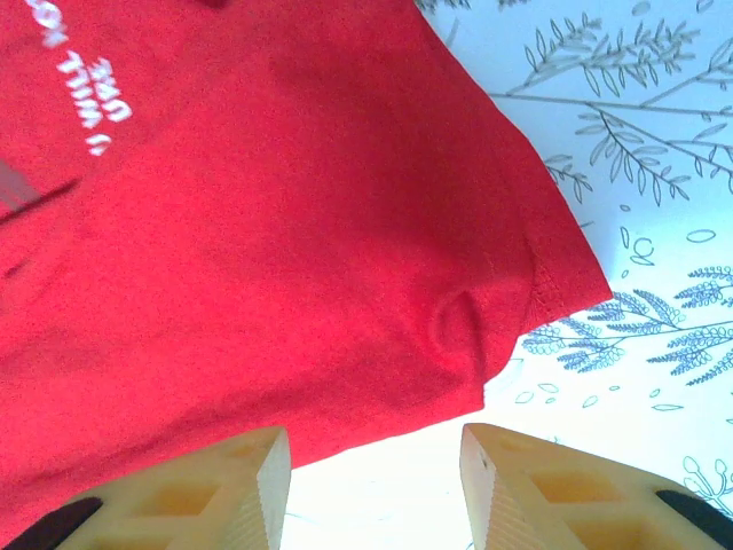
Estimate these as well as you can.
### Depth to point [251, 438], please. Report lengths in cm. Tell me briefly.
About 8.4 cm.

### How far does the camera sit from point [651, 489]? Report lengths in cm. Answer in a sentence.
It's 6.3 cm away.

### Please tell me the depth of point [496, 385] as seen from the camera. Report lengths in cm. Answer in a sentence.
Its depth is about 15.5 cm.

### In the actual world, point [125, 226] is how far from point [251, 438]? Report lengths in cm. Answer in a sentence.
I'd say 12.2 cm.

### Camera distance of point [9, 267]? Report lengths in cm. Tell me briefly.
Looks like 18.4 cm.

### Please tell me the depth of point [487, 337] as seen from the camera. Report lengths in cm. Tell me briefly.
Estimated at 14.6 cm.

